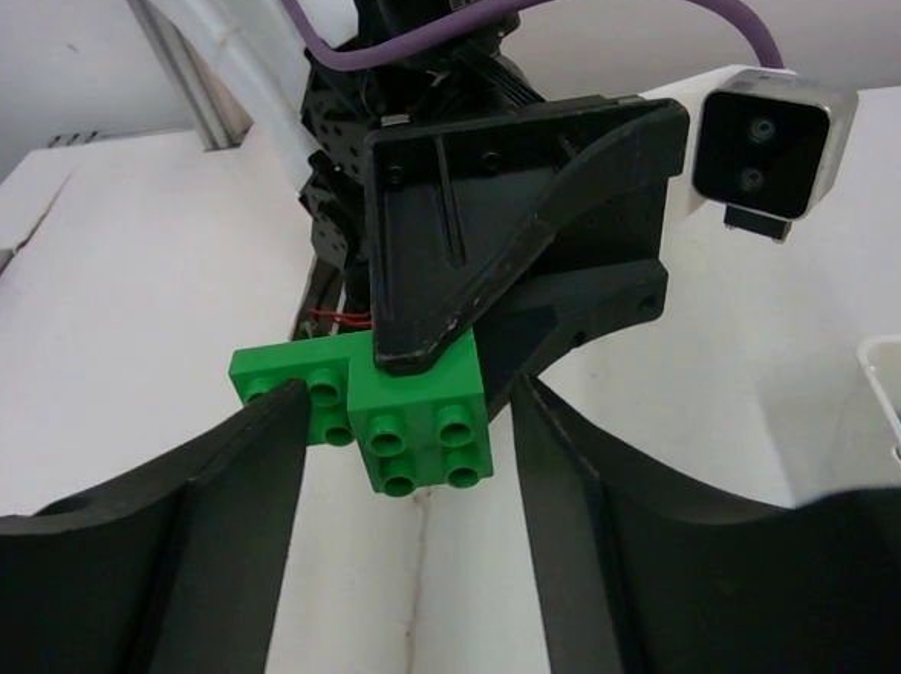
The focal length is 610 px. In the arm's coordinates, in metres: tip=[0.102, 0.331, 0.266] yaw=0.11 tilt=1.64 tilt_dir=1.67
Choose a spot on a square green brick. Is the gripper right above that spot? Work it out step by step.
Square green brick: pixel (419, 425)
Spot straight below the gripper: (410, 389)
Error right in the picture ≈ 0.003 m
Error up in the picture ≈ -0.010 m
Picture right, in the arm's axes = (cos(yaw), sin(yaw)) = (cos(0.11), sin(0.11)) = (0.994, 0.110)
Picture up, in the arm's axes = (-sin(yaw), cos(yaw)) = (-0.110, 0.994)
Move = error right · picture right + error up · picture up = 0.003 · (0.994, 0.110) + (-0.010) · (-0.110, 0.994) = (0.004, -0.010) m
Target = tip + move = (0.102, 0.331) + (0.004, -0.010) = (0.106, 0.321) m
Length of the move = √(0.004² + (-0.010)²) = 0.011 m
Lined up (within 0.02 m)? 0.011 < 0.02, so yes
